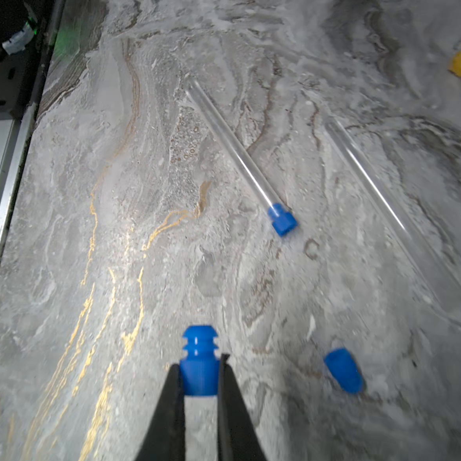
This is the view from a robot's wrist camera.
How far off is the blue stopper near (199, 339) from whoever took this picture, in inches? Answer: 3.6 inches
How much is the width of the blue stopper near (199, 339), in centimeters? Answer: 1.3 centimeters
